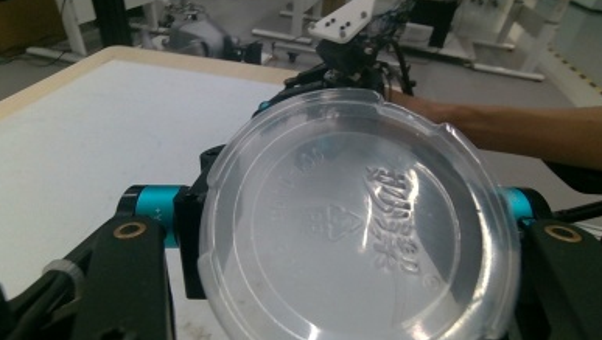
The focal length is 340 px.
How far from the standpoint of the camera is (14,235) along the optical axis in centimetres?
27.1

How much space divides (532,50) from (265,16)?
232.6cm

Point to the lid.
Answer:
(353, 228)

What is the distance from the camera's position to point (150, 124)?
0.425 meters

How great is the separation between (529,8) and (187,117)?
3.597 m

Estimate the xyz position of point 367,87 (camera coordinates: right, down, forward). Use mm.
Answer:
(64, -80, 328)

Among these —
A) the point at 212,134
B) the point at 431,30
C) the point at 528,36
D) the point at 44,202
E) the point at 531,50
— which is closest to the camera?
the point at 44,202

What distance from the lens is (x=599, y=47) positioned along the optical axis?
328.5 centimetres

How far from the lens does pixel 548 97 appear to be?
7.386ft

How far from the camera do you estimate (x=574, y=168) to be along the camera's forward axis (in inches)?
13.89

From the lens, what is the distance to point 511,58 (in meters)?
2.756

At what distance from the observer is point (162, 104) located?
47.1 cm

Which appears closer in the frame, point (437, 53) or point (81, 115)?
point (81, 115)

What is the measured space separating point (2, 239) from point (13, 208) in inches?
1.45

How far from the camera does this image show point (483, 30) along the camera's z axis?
124.53 inches

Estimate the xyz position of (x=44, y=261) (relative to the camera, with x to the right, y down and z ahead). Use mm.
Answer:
(-199, 71, 256)

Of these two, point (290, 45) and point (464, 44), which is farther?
point (464, 44)

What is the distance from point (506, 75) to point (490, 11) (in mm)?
1187
